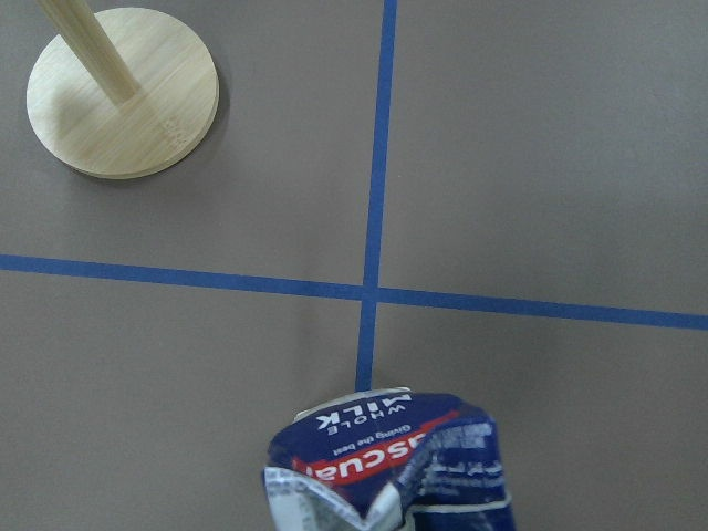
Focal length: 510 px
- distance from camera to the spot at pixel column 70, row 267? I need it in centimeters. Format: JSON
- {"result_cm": 33.1}
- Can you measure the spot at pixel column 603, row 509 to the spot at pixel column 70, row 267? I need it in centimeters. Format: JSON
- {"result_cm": 36.6}
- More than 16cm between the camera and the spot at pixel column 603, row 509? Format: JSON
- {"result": true}
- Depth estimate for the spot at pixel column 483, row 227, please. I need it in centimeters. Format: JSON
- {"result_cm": 34.8}
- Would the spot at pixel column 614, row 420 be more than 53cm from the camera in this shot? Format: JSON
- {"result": false}
